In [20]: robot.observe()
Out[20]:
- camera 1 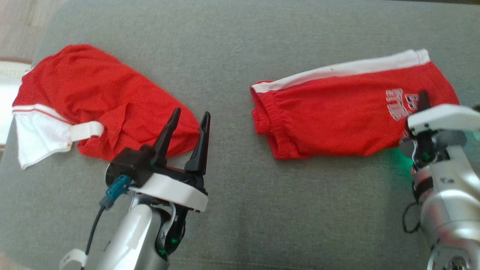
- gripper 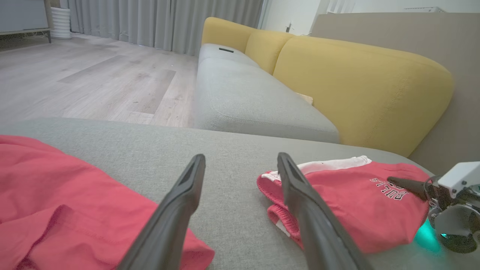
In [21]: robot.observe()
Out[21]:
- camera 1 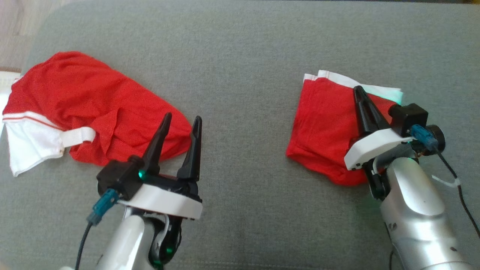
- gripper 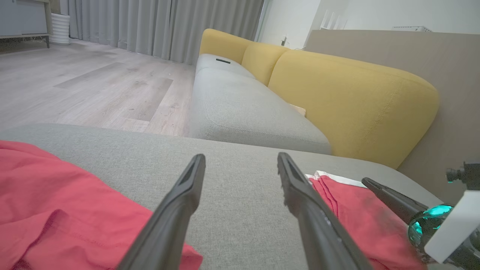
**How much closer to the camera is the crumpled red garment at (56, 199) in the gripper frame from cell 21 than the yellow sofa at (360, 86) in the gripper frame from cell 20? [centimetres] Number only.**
55.8

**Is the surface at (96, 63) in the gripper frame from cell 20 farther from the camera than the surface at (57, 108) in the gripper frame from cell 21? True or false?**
True.

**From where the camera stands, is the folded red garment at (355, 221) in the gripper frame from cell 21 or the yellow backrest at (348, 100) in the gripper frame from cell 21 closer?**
folded red garment

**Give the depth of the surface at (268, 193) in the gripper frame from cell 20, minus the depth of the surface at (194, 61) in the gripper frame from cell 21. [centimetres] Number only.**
-318.2

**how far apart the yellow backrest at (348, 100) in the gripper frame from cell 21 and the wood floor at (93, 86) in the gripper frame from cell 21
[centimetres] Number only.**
178.1

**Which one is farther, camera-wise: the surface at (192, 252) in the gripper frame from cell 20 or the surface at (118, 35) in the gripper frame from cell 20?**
surface at (118, 35) in the gripper frame from cell 20

